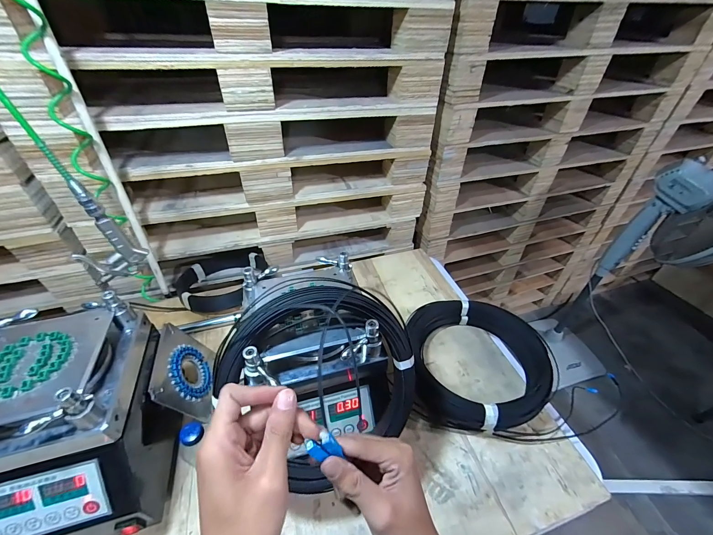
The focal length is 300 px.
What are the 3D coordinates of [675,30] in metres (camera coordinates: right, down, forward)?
(1.145, -0.851, 1.091)

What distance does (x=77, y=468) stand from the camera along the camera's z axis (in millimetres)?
410

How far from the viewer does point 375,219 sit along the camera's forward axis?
1099mm

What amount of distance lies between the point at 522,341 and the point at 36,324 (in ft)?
3.100

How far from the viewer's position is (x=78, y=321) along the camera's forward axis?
50.6 cm

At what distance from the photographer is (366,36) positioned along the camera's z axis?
115.7cm

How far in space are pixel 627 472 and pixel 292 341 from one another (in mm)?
1735

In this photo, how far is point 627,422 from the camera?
4.679 ft

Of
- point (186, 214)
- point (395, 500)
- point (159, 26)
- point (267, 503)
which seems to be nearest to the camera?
point (267, 503)

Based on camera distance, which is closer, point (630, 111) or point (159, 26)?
point (159, 26)

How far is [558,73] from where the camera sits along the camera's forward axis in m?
1.039

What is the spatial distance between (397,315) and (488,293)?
4.217ft

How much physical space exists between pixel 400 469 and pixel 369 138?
97.9 centimetres

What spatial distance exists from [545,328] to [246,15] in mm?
1897

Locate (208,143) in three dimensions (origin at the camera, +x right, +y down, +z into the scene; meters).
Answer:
(-0.508, -0.426, 1.046)

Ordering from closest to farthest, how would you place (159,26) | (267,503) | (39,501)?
(267,503)
(39,501)
(159,26)

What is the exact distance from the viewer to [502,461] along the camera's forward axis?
1.916 ft

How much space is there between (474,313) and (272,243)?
654mm

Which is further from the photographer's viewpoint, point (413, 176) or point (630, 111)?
point (630, 111)

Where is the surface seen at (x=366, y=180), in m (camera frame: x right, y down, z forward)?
(0.035, -0.298, 1.036)

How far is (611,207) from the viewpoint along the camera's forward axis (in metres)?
1.498

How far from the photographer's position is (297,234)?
39.82 inches

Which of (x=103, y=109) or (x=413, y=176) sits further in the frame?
(x=413, y=176)
